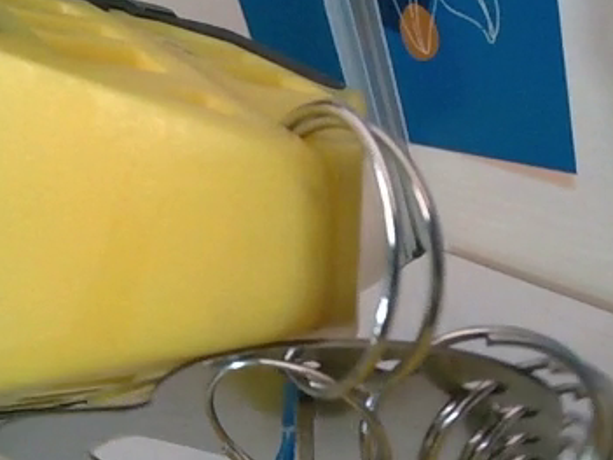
sensor-to-spot at pixel (x=608, y=312) distance (centimetres) = 68
the spot at pixel (x=25, y=39) range from camera (centimetres) = 6
the spot at pixel (x=559, y=125) z-depth (centimetres) = 64
deeper object, the spot at pixel (x=470, y=210) vs the spot at pixel (x=51, y=23) = spot at pixel (x=470, y=210)
Euclidean distance the spot at pixel (x=51, y=23) to the spot at pixel (x=470, y=210) (centimetres) = 76
